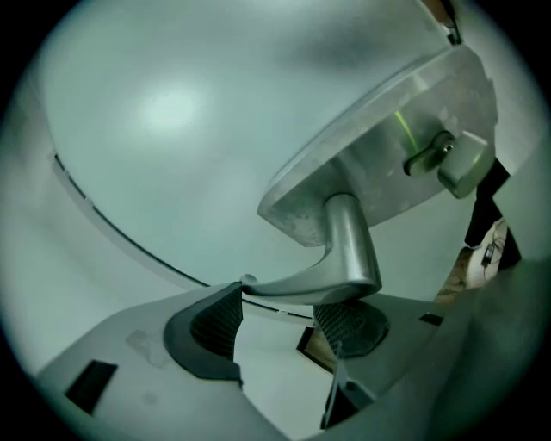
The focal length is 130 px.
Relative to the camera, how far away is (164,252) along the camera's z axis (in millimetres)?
528

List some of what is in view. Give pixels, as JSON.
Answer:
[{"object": "lever handle", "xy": [348, 249]}]

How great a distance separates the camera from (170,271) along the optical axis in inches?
20.25

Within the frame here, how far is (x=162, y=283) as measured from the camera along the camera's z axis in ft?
1.543
